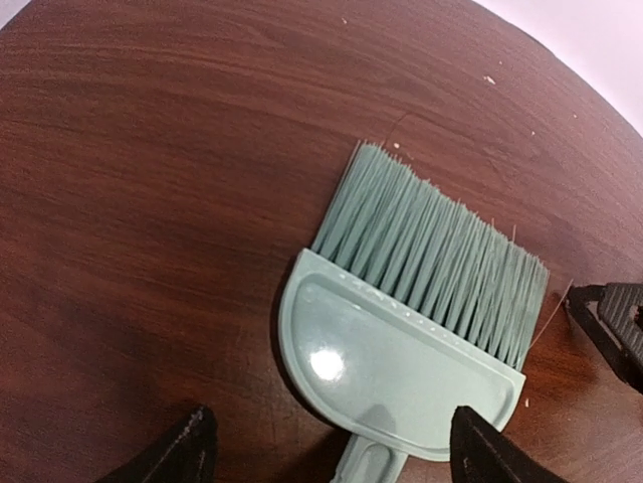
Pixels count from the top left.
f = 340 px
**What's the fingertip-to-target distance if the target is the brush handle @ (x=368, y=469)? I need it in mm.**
approximately 33 millimeters

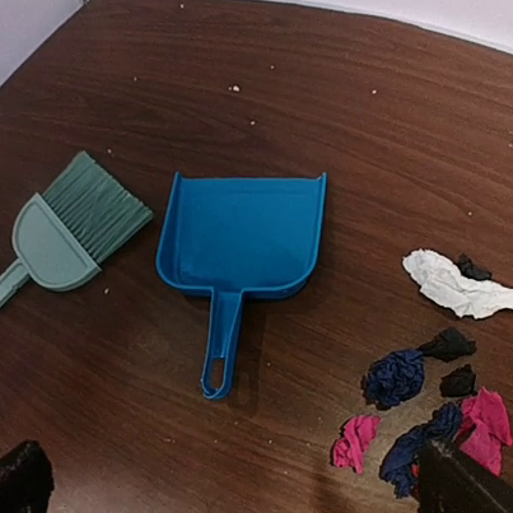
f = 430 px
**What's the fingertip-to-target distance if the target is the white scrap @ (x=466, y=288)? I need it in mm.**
approximately 239 millimeters

